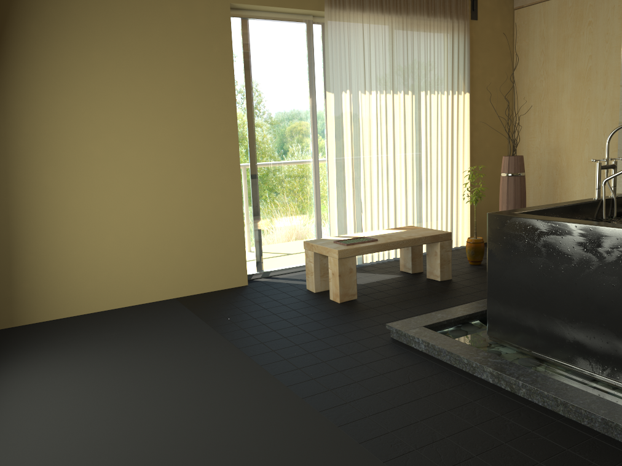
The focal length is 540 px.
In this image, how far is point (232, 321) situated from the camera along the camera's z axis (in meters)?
3.72

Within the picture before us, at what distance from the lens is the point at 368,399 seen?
251 cm

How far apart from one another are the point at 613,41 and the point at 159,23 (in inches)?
158

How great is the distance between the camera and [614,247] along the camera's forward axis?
2.40 meters

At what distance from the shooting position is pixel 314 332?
343cm

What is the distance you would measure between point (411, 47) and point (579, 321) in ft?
11.2

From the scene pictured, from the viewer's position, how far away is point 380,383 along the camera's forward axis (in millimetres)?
2671

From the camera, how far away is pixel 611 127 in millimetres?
5095

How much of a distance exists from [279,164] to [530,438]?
3.30 m

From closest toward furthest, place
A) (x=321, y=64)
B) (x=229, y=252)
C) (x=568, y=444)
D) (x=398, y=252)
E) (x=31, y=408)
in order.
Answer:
(x=568, y=444)
(x=31, y=408)
(x=229, y=252)
(x=321, y=64)
(x=398, y=252)

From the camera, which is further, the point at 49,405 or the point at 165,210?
the point at 165,210

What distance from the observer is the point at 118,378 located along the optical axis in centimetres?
287

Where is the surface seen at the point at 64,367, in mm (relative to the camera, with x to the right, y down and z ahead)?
(-1377, 752, 3057)

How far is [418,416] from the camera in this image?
234 centimetres

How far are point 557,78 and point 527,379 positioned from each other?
408cm

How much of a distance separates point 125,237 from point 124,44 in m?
1.43

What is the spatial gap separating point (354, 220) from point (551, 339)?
101 inches

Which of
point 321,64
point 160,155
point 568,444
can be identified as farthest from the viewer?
point 321,64

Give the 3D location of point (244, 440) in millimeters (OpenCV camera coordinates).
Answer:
(-269, 838, 2212)

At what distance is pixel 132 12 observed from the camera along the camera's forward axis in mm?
3958

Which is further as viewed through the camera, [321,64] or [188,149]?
[321,64]

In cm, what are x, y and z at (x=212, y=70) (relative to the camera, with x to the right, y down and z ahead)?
(-78, -129, 431)

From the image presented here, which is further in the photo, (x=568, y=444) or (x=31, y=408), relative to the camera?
(x=31, y=408)
